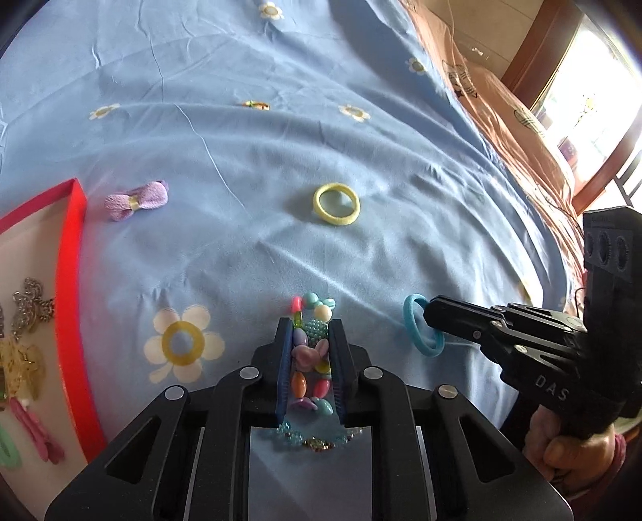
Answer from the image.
Tell me how far into the scene pixel (118, 329) sits, measured from the camera. Reply in plain English.

Roughly 4.3 in from the viewpoint.

Tell me how far into the scene the bed @ (249, 168) sits, measured from the camera. Reply in plain English.

Roughly 7.2 in from the viewpoint.

Tell me how far into the scene pixel (179, 154) sits, measured from the camera. Reply in plain English.

Roughly 6.7 in from the viewpoint.

Tell me how far into the scene the purple bow clip @ (136, 199) sits, measured from the camera. Reply in plain English.

Roughly 5.1 in from the viewpoint.

